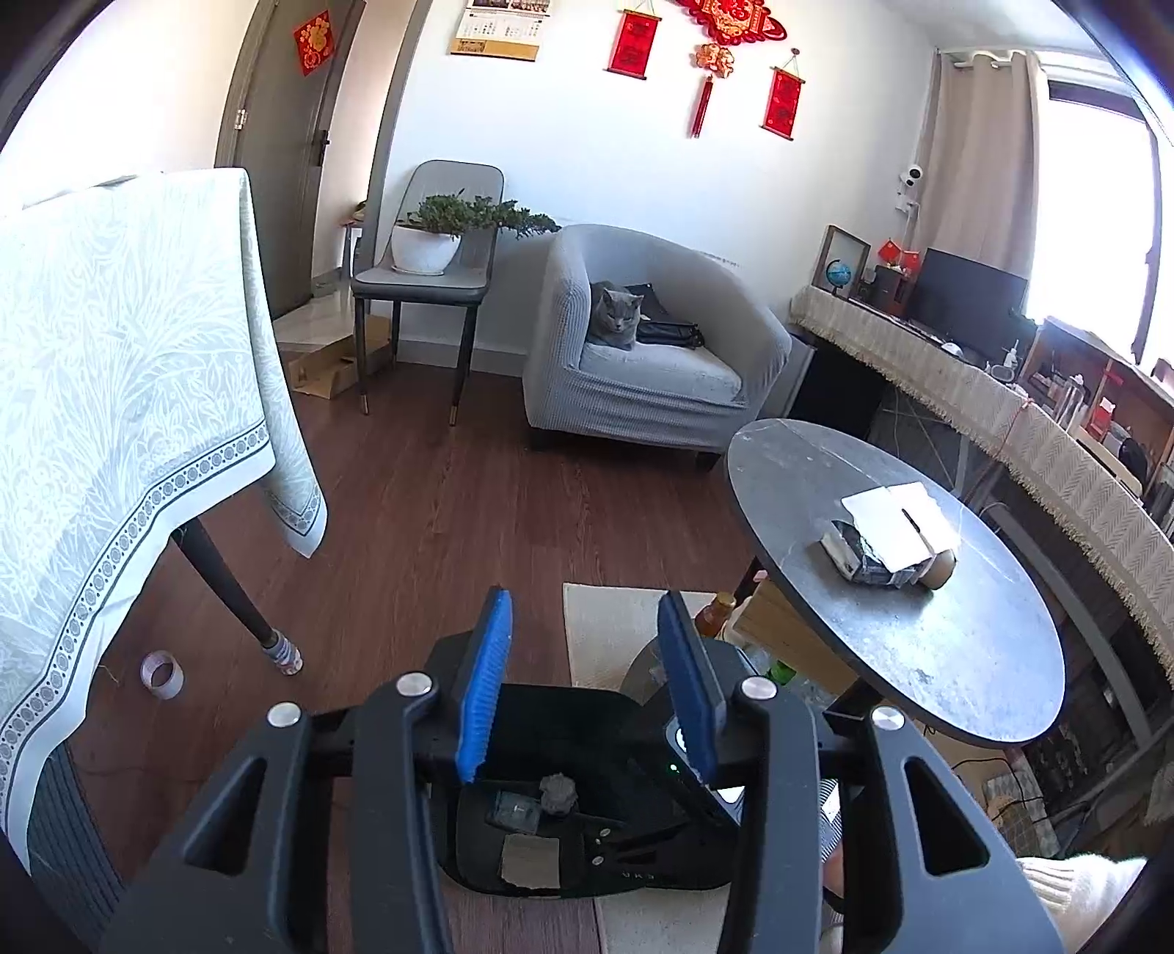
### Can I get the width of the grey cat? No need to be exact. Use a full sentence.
The span of the grey cat from edge to edge is 12 centimeters.

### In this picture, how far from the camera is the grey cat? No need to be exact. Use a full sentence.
In camera coordinates, the grey cat has a depth of 108 centimeters.

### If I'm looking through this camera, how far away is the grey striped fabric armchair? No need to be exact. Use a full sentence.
By my estimate, the grey striped fabric armchair is 120 centimeters from the camera.

